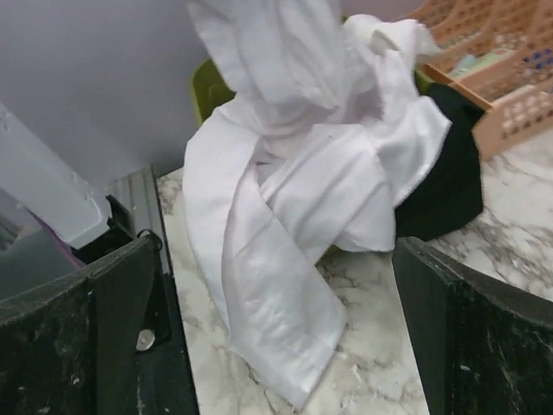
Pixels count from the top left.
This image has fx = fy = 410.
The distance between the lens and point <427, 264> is 11 cm.
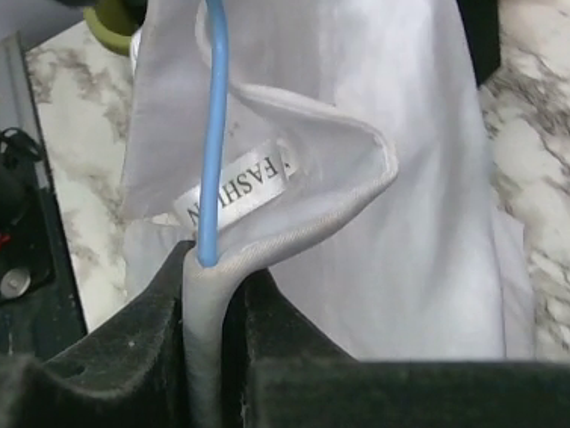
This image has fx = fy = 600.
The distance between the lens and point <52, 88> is 65 cm.
